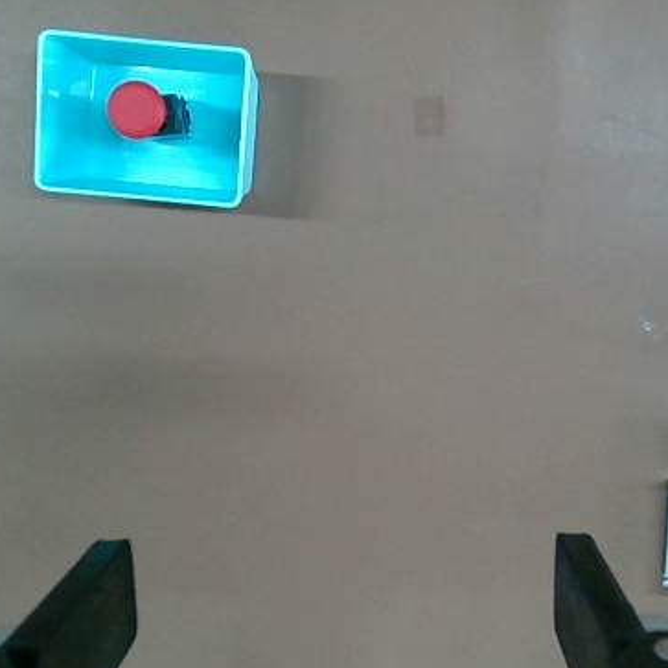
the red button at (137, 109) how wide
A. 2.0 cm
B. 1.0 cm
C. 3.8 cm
C
